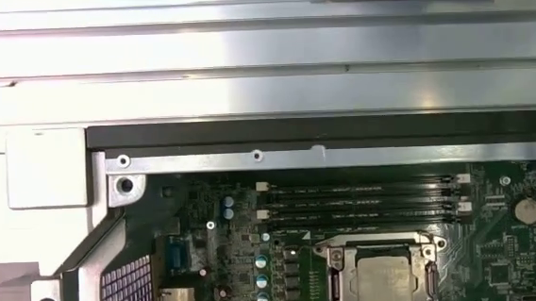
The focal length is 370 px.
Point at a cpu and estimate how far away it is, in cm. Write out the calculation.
Position in the image: (383, 278)
Endpoints: (356, 288), (414, 285)
Size in pixels = √((414 - 356)² + (288 - 285)²) = 58 px
Actual size ≈ 4.4 cm
Distance = focal length · actual size / size in pixels = 370 · 4.4 / 58 = 28.1 cm
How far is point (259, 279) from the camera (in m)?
0.281
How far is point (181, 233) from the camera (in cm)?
29.0
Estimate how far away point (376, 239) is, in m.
0.289
